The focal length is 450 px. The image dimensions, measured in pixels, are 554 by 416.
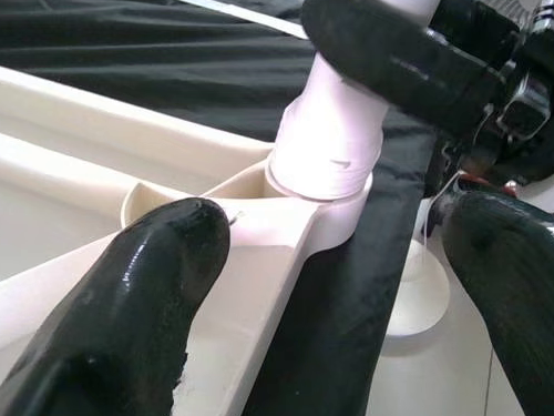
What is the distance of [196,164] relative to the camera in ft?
0.888

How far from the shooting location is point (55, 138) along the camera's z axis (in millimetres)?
290

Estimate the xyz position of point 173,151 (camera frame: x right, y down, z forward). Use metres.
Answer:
(-0.061, -0.034, 0.272)

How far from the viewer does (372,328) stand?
21.1cm

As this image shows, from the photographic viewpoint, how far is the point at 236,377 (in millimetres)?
160

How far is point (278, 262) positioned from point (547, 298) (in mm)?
139

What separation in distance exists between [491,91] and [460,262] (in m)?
0.068

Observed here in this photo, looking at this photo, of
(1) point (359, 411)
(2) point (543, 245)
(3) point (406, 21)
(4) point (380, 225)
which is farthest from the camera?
(4) point (380, 225)

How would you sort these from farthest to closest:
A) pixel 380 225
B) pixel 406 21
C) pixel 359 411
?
1. pixel 380 225
2. pixel 359 411
3. pixel 406 21

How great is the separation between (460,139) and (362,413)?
0.385 ft

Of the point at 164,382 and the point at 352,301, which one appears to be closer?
the point at 164,382

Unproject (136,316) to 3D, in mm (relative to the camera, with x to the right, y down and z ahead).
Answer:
(-19, 15, 64)

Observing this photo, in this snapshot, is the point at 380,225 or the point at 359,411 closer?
the point at 359,411

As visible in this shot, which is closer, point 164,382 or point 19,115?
point 164,382

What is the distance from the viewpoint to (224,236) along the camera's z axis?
101mm

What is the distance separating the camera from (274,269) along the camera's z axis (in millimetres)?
195

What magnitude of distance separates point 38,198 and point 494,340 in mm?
208

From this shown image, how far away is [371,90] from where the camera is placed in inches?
5.97

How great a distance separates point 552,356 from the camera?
0.064 meters

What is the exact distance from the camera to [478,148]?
144 millimetres

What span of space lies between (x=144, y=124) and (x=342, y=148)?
0.129m

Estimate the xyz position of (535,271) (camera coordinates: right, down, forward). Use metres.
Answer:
(0.040, 0.010, 0.068)
